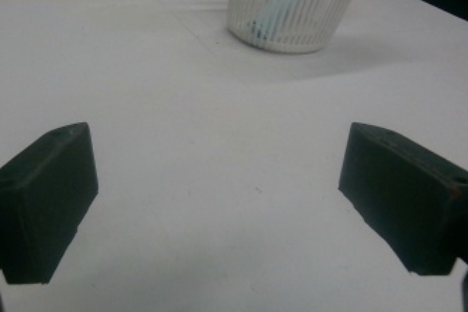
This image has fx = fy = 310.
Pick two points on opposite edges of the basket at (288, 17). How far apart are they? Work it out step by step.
True span ≈ 12.1 cm
Edges: (226, 21), (339, 21)
Span in pixels = 339 - 226 = 113 px
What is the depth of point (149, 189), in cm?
17.6
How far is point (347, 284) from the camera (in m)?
0.153
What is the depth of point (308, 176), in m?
0.203
